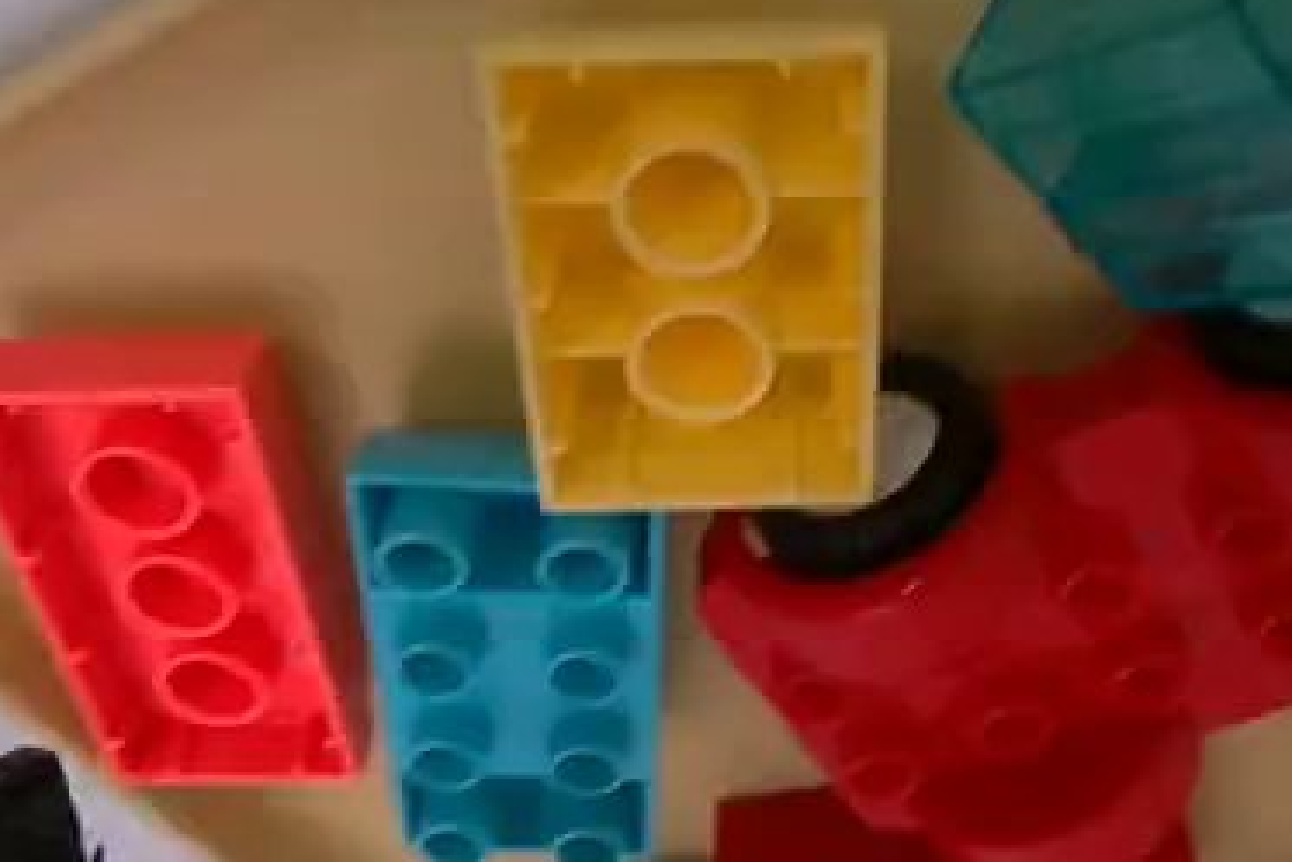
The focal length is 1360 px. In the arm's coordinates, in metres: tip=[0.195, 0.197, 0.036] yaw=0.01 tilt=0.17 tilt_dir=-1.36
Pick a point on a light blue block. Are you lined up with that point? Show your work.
Light blue block: at (517, 659)
Spot straight below the gripper: (725, 426)
Error right in the picture: about -0.024 m
Error up in the picture: about -0.036 m
Picture right, in the arm's axes = (cos(yaw), sin(yaw)) = (cos(0.01), sin(0.01)) = (1.000, 0.010)
Picture up, in the arm's axes = (-sin(yaw), cos(yaw)) = (-0.010, 1.000)
Move = error right * picture right + error up * picture up = -0.024 * (1.000, 0.010) + (-0.036) * (-0.010, 1.000) = (-0.024, -0.036) m
New position = tip + move = (0.195, 0.197) + (-0.024, -0.036) = (0.171, 0.161) m
Distance to move = sqrt((-0.024)^2 + (-0.036)^2) = 0.043 m
Lined up (within 0.02 m)? 0.043 >= 0.02, so no
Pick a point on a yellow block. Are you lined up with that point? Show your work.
Yellow block: at (829, 275)
Spot straight below the gripper: (725, 426)
Error right in the picture: about 0.009 m
Error up in the picture: about 0.014 m
Picture right, in the arm's axes = (cos(yaw), sin(yaw)) = (cos(0.01), sin(0.01)) = (1.000, 0.010)
Picture up, in the arm's axes = (-sin(yaw), cos(yaw)) = (-0.010, 1.000)
Move = error right * picture right + error up * picture up = 0.009 * (1.000, 0.010) + 0.014 * (-0.010, 1.000) = (0.009, 0.014) m
New position = tip + move = (0.195, 0.197) + (0.009, 0.014) = (0.204, 0.211) m
Distance to move = sqrt(0.009^2 + 0.014^2) = 0.017 m
Lined up (within 0.02 m)? 0.017 < 0.02, so yes
